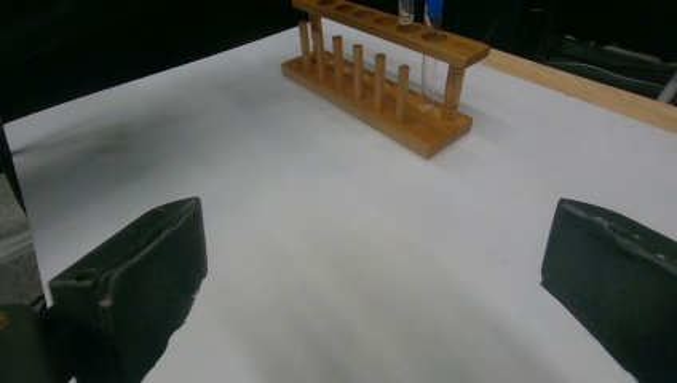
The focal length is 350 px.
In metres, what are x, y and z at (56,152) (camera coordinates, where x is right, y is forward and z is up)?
(-0.290, 0.354, 0.040)

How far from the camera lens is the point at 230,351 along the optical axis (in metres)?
0.20

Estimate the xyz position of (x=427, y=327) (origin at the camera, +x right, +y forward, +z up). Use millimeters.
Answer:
(54, 208, -83)

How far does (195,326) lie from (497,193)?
244mm

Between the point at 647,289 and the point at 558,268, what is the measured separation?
0.066 ft

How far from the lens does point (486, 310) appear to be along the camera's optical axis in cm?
21.5

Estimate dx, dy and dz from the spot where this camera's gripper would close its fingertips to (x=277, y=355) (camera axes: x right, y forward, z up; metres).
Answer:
(-0.044, 0.089, -0.089)

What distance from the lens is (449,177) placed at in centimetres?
30.0

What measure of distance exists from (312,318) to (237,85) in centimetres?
32.7

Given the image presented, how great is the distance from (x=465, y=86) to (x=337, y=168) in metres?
0.20

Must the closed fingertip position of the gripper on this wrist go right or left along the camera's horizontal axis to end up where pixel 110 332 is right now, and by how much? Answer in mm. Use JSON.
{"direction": "left", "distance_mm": 46}

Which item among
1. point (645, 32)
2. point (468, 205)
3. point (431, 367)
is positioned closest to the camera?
point (431, 367)

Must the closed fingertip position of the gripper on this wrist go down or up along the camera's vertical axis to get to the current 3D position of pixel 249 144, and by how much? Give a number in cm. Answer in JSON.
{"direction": "up", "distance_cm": 5.3}

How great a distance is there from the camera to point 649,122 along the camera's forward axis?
376mm

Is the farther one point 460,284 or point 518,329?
point 460,284

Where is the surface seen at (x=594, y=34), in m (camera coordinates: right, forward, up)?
(1.343, 1.802, 0.821)

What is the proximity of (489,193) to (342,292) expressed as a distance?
0.488ft

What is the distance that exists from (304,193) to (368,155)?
7.5 centimetres

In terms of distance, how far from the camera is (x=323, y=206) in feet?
0.93

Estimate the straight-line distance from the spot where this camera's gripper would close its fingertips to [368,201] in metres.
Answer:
0.17

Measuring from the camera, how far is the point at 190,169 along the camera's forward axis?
0.32m

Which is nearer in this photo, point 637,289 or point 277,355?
point 637,289

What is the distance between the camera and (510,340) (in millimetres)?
201

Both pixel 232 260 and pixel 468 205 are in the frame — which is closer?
pixel 232 260

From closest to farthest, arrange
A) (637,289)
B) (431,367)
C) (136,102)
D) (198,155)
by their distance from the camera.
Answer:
(637,289) < (431,367) < (198,155) < (136,102)

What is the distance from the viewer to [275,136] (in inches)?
13.98

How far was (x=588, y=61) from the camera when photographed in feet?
5.62
